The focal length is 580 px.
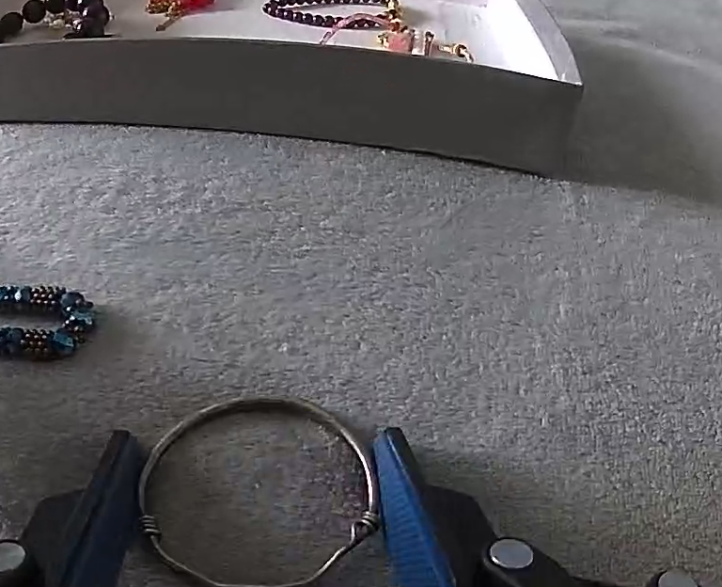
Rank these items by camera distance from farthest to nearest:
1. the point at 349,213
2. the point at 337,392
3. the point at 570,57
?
1. the point at 570,57
2. the point at 349,213
3. the point at 337,392

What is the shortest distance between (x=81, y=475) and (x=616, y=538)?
0.12 metres

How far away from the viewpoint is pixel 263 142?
0.652 ft

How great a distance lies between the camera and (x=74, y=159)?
0.18m

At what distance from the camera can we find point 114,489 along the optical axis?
9.3 centimetres

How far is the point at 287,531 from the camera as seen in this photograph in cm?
10.7

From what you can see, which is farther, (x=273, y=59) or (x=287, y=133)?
(x=287, y=133)

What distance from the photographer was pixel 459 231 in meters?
0.18

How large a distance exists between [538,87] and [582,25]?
24.0 centimetres

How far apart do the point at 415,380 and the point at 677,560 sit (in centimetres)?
7.8

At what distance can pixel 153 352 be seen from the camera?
13.3cm

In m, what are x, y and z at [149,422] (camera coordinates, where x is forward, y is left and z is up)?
(0.119, 0.046, -0.029)

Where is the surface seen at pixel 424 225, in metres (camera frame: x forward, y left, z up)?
(0.177, -0.020, 0.021)

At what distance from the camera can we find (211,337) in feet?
0.45

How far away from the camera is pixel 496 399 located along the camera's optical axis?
13.5cm

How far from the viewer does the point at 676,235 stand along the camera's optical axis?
0.628 feet

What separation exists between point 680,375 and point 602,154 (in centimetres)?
11.1

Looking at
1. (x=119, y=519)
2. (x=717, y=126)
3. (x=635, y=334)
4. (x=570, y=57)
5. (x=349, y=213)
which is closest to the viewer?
(x=119, y=519)

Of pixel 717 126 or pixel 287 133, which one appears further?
pixel 717 126

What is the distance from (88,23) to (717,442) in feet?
1.02

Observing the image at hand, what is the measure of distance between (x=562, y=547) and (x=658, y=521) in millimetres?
27

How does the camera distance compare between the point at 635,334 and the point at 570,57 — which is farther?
the point at 570,57

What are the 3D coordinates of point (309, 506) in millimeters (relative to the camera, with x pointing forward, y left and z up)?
(111, 9, -43)
